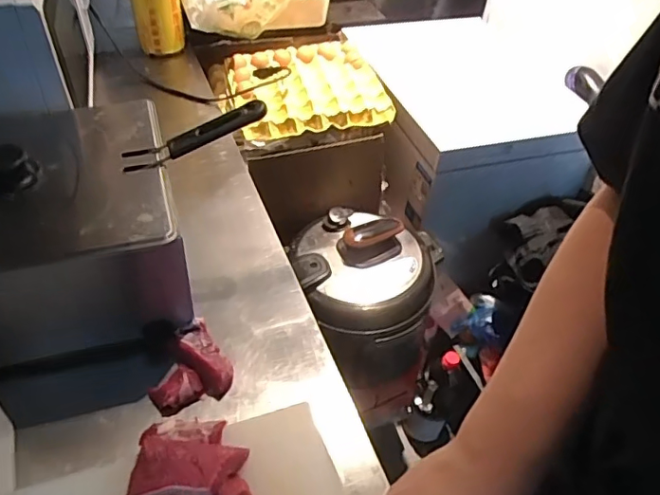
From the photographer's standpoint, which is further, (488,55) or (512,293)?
(488,55)

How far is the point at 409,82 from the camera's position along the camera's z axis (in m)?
1.415

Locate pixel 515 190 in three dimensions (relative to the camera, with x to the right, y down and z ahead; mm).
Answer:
(365, -113, 1092)

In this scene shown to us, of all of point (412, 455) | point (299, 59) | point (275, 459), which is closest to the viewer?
point (275, 459)

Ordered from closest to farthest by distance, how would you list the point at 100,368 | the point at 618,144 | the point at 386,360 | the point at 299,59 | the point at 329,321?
the point at 618,144 < the point at 100,368 < the point at 329,321 < the point at 386,360 < the point at 299,59

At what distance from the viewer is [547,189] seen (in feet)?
3.655

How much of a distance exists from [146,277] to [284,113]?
0.526 metres

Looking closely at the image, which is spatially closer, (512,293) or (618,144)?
(618,144)

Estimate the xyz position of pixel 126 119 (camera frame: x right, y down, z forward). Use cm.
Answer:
(-24.4, -15.4, 63.8)

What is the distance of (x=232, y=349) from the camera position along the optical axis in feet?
2.066

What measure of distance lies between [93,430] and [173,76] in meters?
0.725

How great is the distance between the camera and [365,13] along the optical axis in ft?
4.301

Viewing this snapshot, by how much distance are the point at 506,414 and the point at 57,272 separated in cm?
41.1

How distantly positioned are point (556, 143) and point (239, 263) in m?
0.664

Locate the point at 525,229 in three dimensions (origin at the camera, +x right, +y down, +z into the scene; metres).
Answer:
(0.376, -0.034, 1.067)

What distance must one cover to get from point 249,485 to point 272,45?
986 millimetres

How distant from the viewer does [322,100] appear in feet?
3.332

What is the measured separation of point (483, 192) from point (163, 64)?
26.88 inches

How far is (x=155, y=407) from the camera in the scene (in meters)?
0.569

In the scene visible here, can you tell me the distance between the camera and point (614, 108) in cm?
40.4

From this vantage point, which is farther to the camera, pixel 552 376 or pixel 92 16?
pixel 92 16

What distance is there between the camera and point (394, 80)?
1.404 m

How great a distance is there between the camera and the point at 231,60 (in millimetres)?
1080
